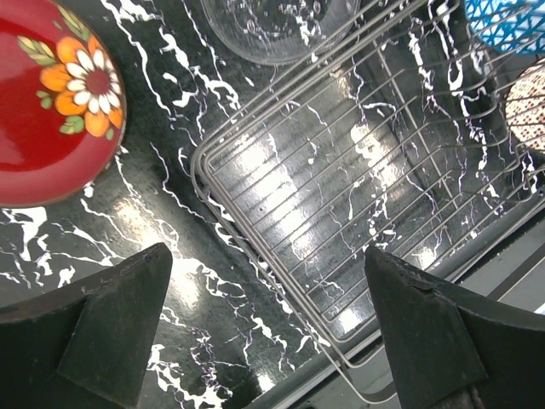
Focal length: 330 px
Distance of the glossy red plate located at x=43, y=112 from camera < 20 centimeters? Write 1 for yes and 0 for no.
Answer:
0
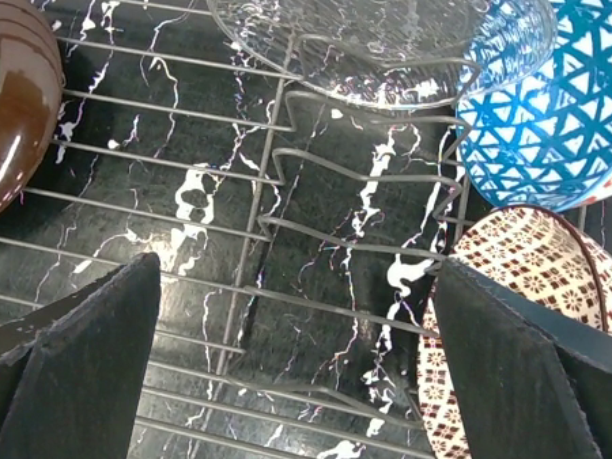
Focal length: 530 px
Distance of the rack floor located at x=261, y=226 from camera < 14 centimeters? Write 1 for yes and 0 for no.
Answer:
0
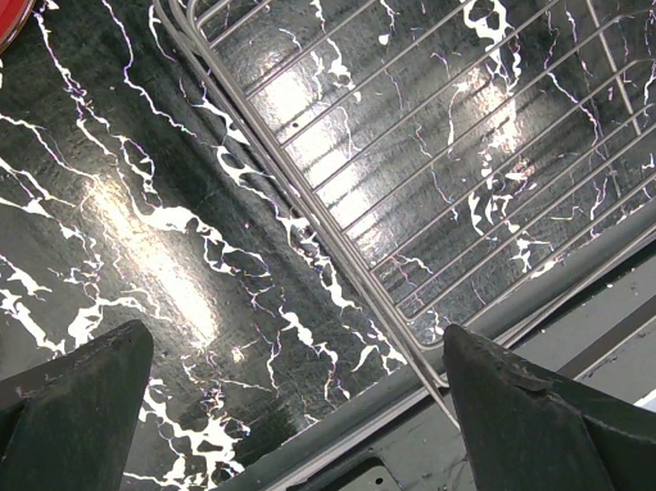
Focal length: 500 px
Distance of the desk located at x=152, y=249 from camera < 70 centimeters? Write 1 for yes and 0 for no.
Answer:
1
